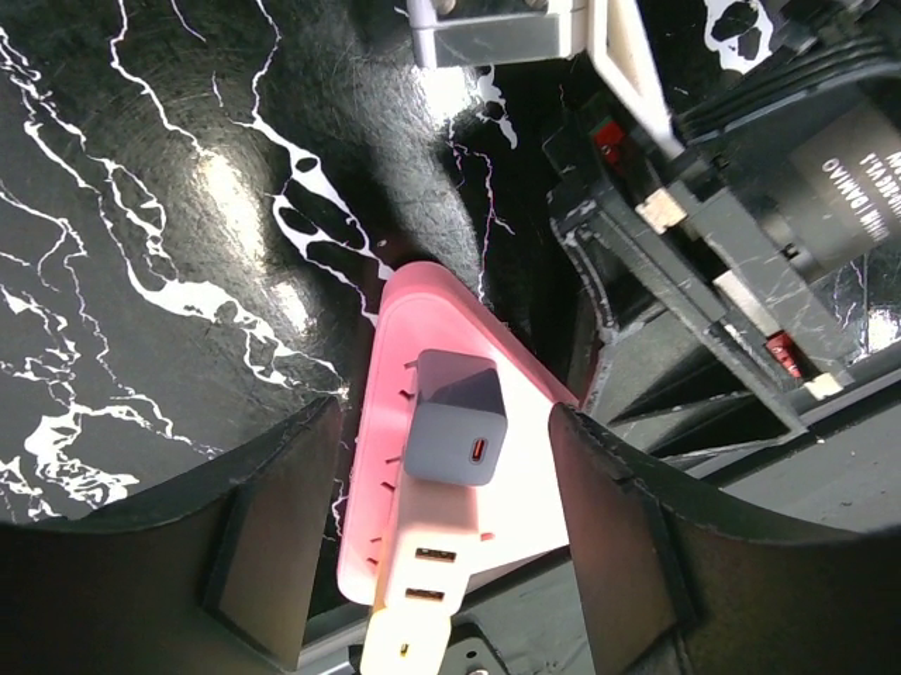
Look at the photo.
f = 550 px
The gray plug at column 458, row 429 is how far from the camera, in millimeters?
That's 160mm.
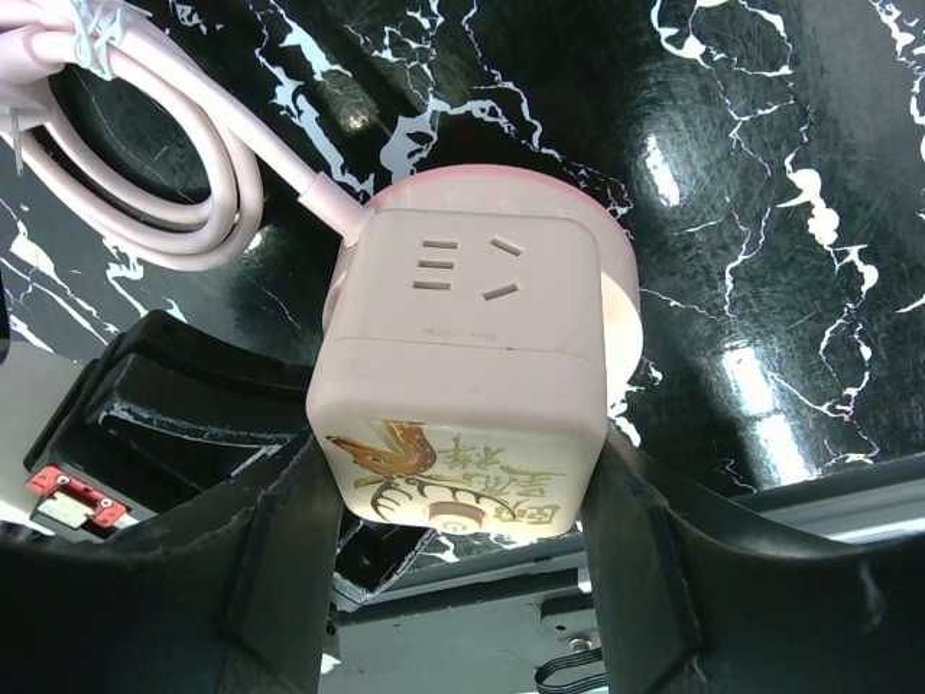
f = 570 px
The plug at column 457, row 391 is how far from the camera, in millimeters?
That's 106mm.
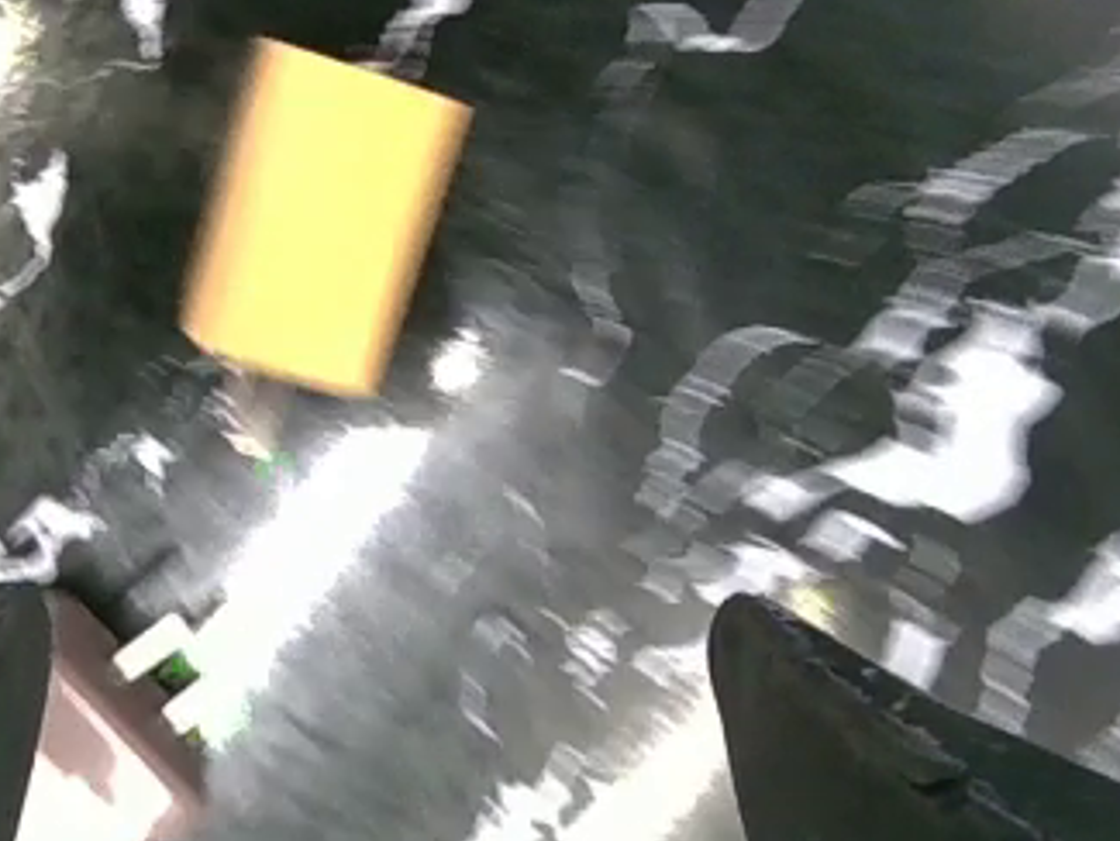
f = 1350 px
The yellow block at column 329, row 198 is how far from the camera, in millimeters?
That's 175mm.
